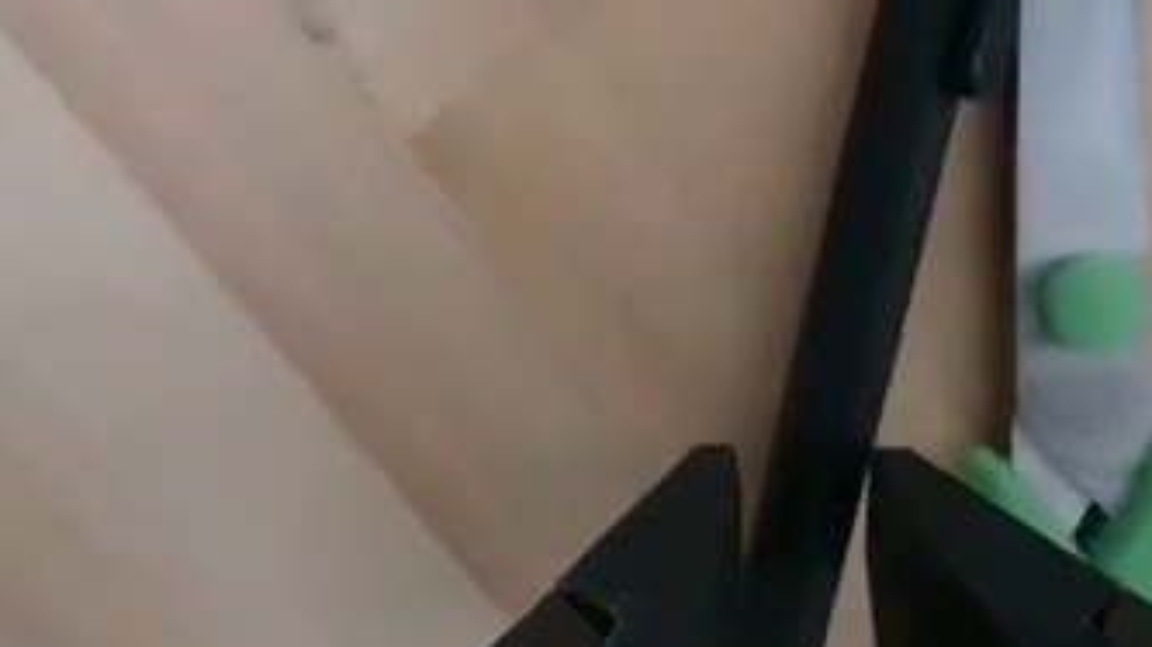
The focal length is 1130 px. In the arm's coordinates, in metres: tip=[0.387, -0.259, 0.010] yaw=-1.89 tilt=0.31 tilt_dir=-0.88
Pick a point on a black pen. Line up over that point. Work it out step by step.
Black pen: pixel (908, 122)
Spot straight below the gripper: (815, 490)
Gap right in the picture ≈ 0.008 m
Gap up in the picture ≈ 0.035 m
Picture right, in the arm's axes = (cos(yaw), sin(yaw)) = (cos(-1.89), sin(-1.89)) = (-0.314, -0.949)
Picture up, in the arm's axes = (-sin(yaw), cos(yaw)) = (0.949, -0.314)
Move = gap right × picture right + gap up × picture up = 0.008 × (-0.314, -0.949) + 0.035 × (0.949, -0.314) = (0.031, -0.019) m
Goal = tip + move = (0.387, -0.259) + (0.031, -0.019) = (0.418, -0.278) m
Distance to move = √(0.031² + (-0.019)²) = 0.036 m
Lined up already (within 0.02 m)? 0.036 ≥ 0.02, so no
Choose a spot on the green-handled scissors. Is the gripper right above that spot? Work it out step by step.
Green-handled scissors: pixel (1094, 409)
Spot straight below the gripper: (815, 490)
Gap right in the picture ≈ 0.029 m
Gap up in the picture ≈ 0.007 m
Picture right, in the arm's axes = (cos(yaw), sin(yaw)) = (cos(-1.89), sin(-1.89)) = (-0.314, -0.949)
Picture up, in the arm's axes = (-sin(yaw), cos(yaw)) = (0.949, -0.314)
Move = gap right × picture right + gap up × picture up = 0.029 × (-0.314, -0.949) + 0.007 × (0.949, -0.314) = (-0.002, -0.030) m
Goal = tip + move = (0.387, -0.259) + (-0.002, -0.030) = (0.385, -0.289) m
Distance to move = √((-0.002)² + (-0.030)²) = 0.030 m
Lined up (within 0.02 m)? 0.030 ≥ 0.02, so no
